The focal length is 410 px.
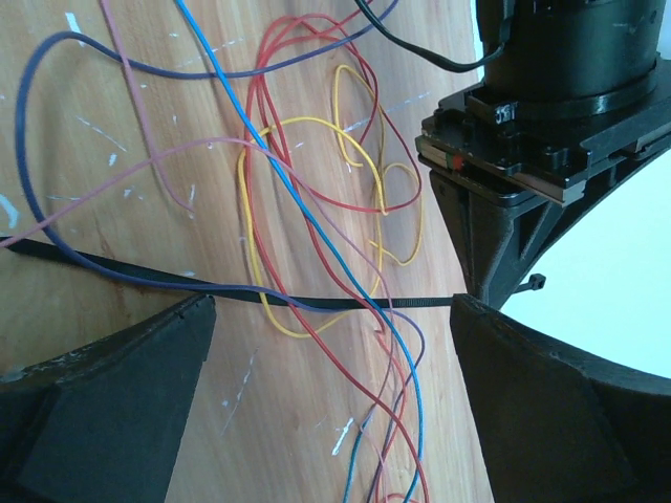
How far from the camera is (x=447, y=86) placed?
404 millimetres

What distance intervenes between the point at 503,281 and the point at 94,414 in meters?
0.174

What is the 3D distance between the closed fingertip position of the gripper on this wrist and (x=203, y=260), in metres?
0.046

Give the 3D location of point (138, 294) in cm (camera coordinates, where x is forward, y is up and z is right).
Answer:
(13.3, -1.5, -6.3)

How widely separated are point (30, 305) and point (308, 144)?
143 millimetres

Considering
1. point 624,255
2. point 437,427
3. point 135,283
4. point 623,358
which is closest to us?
point 135,283

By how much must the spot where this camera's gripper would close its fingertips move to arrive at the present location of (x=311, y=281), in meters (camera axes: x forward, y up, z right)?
(0.062, 0.003, -0.004)

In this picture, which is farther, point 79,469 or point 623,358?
point 623,358

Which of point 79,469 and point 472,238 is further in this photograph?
point 472,238

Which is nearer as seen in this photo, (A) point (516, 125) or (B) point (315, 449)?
(A) point (516, 125)

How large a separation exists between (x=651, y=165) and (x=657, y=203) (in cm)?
4.6

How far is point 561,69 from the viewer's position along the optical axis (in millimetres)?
136

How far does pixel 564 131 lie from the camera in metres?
0.139

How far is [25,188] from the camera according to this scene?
0.107 metres

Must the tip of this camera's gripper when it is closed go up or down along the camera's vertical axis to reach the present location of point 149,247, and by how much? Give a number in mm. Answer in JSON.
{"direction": "up", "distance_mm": 20}

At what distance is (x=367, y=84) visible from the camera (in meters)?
0.267

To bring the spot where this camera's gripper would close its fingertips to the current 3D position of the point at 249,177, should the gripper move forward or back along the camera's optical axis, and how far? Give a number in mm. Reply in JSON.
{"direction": "forward", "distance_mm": 26}

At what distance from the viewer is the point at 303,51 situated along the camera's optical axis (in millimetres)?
211

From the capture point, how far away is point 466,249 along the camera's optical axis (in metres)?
0.191

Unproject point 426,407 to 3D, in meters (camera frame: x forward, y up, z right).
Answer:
(0.337, -0.131, 0.078)

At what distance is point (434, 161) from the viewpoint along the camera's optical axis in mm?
182

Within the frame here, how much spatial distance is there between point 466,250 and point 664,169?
1.377 feet

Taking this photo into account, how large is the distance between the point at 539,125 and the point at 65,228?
0.522 ft

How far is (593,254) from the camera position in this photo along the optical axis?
0.518 meters

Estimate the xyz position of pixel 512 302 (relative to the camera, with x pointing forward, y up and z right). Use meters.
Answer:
(0.590, -0.078, 0.261)

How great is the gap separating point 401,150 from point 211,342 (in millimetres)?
212

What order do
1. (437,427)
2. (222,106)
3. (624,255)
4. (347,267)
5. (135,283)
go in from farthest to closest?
(624,255)
(437,427)
(347,267)
(222,106)
(135,283)
